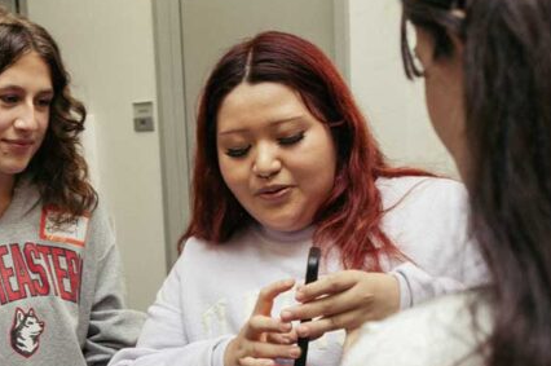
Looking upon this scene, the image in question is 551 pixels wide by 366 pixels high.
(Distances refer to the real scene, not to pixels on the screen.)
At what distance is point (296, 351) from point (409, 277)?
0.70 feet

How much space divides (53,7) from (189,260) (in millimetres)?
2603

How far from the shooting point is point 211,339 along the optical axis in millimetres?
1410

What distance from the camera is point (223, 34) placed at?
3.02m

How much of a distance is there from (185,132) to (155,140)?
12 cm

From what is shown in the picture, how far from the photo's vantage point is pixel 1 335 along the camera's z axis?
164 centimetres

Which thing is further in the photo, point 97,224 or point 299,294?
point 97,224

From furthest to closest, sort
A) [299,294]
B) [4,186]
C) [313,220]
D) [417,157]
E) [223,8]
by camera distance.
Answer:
[223,8] → [417,157] → [4,186] → [313,220] → [299,294]

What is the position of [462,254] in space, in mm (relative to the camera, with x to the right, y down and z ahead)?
(287, 115, 1383)

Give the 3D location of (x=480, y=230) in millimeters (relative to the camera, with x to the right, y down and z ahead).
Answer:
(136, 34, 603)

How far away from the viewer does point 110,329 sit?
1.81 meters

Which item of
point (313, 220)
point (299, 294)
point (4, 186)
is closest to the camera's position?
point (299, 294)

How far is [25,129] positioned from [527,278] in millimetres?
1353

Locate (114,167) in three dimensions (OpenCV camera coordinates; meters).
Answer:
(-0.68, -0.07, 3.53)

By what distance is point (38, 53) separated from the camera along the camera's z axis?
5.91ft

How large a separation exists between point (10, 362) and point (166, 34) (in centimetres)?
181

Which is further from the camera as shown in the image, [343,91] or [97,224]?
[97,224]

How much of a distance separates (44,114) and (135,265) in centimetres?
175

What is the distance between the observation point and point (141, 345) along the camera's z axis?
1.50 meters

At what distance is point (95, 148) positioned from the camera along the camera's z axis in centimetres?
366

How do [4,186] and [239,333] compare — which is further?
[4,186]

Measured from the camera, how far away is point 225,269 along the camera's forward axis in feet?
4.91

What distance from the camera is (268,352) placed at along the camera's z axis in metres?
1.23
